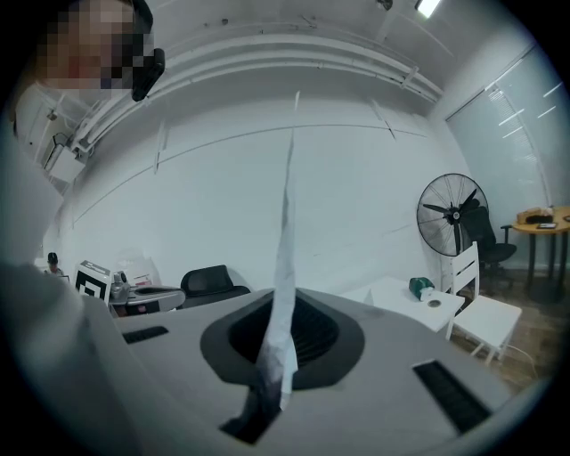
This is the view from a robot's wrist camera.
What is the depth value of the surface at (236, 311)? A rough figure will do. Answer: 7 cm
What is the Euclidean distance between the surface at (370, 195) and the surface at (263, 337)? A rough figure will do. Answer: 124 cm
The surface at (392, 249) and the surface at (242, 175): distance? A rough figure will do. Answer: 138 cm
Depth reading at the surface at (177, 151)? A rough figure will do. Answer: 95 cm
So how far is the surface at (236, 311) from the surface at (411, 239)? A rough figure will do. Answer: 153 cm
